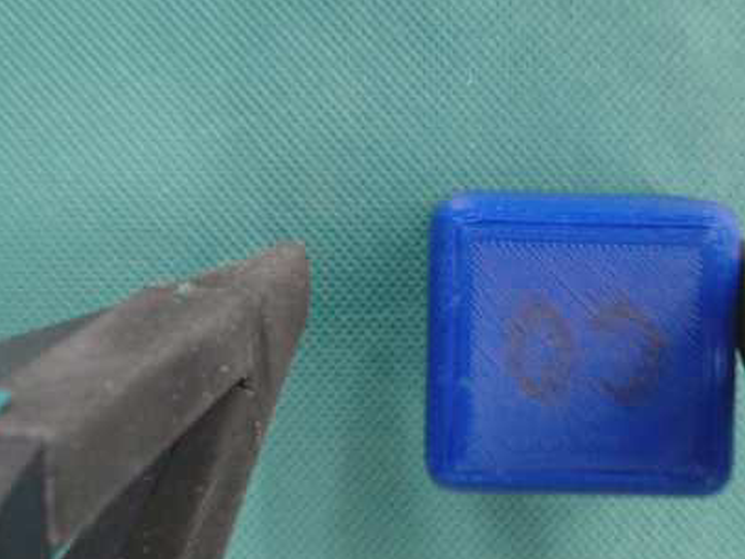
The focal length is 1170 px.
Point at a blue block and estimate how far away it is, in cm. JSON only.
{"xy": [582, 311], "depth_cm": 14.8}
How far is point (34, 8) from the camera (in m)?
0.185
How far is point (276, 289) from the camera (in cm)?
15.2
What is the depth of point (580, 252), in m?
0.147
